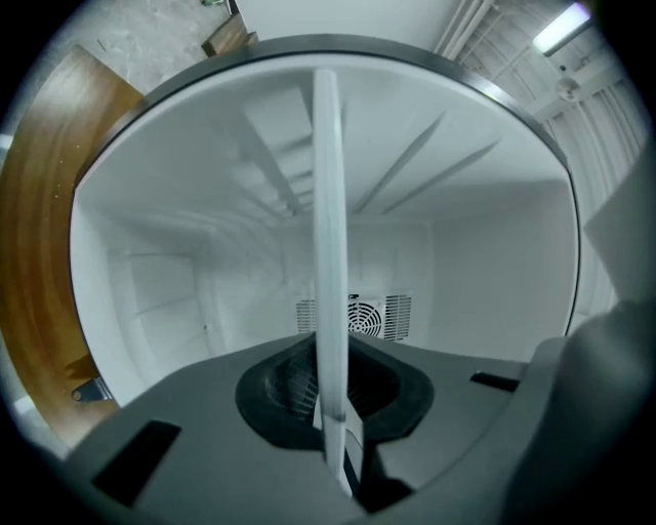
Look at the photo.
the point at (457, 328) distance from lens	0.176 meters
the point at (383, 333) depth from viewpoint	0.241 meters
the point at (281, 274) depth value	0.235 meters
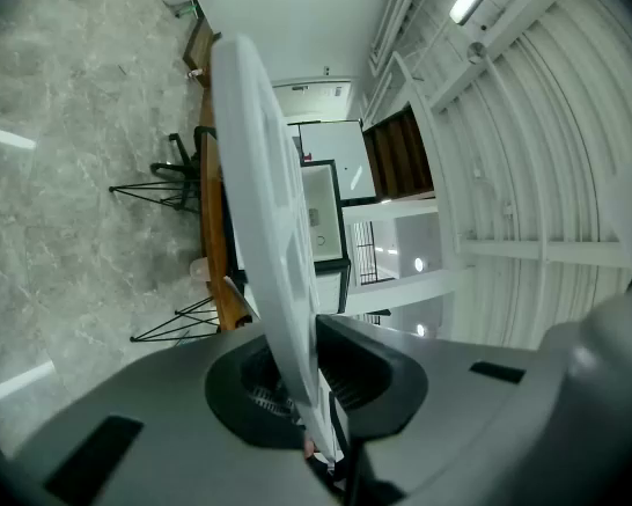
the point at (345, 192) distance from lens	2.172 meters
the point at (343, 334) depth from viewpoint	0.082 meters
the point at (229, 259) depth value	0.684 meters
